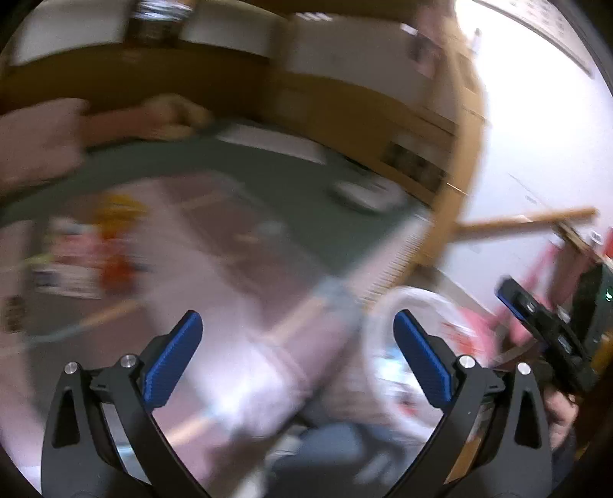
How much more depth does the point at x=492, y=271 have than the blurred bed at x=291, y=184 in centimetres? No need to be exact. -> About 19 centimetres.
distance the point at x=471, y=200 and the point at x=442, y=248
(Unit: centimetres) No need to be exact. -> About 58 centimetres.
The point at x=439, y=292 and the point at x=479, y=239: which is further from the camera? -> The point at x=439, y=292.
